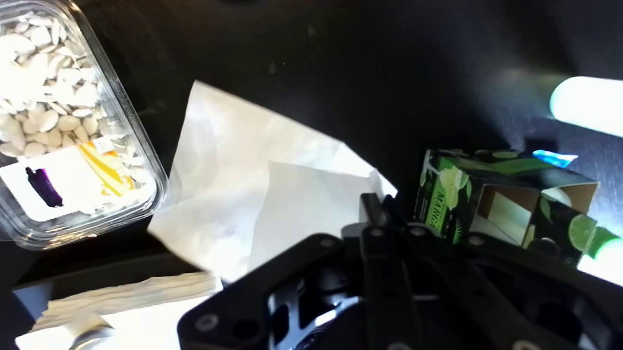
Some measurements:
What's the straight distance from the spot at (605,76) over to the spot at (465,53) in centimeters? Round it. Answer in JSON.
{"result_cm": 17}
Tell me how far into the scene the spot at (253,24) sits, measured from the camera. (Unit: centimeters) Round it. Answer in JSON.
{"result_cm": 33}
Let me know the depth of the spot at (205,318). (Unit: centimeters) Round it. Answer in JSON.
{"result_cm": 9}
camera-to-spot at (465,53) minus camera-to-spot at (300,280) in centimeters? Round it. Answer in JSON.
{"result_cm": 26}
